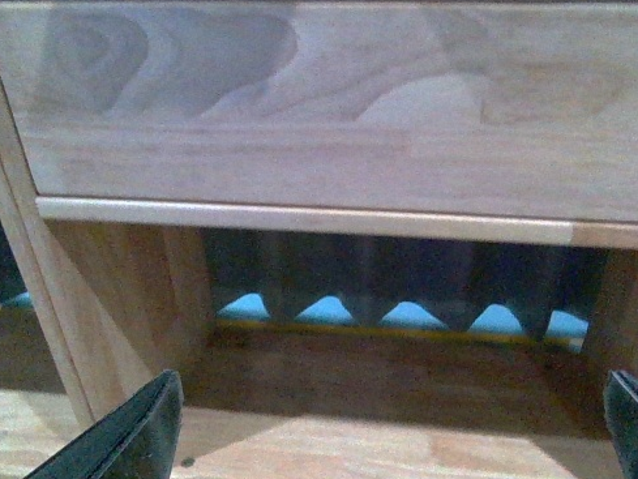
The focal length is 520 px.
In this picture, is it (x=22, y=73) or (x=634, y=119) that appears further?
(x=22, y=73)

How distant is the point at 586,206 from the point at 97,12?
0.336 m

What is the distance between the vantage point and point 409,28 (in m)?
0.305

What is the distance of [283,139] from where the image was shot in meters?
0.346

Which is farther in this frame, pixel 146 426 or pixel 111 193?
pixel 111 193

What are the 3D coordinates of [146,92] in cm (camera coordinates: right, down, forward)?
(-11.2, -9.6, 35.2)

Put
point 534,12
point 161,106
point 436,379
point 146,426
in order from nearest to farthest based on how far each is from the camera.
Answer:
point 146,426, point 534,12, point 161,106, point 436,379

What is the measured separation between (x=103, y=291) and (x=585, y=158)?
40.8 centimetres

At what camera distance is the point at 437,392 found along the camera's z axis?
2.253ft

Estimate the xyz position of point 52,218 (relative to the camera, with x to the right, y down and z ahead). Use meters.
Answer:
(-0.212, -0.016, 0.426)

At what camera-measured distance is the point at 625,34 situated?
28.8 cm

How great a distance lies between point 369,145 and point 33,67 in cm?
23.2

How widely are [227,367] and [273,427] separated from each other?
14.7cm

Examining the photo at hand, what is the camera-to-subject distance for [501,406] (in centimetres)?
65.1

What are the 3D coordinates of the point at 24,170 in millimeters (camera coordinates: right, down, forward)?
(-218, -51, 398)

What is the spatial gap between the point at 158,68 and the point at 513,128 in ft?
0.743

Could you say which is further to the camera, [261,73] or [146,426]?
[261,73]

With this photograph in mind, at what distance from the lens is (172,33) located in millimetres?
333

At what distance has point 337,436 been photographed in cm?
61.3

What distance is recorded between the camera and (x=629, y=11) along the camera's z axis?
285mm

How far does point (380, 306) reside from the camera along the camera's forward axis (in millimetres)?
828

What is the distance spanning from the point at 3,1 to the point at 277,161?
0.667 feet

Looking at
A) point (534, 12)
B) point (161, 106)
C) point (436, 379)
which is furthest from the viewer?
point (436, 379)
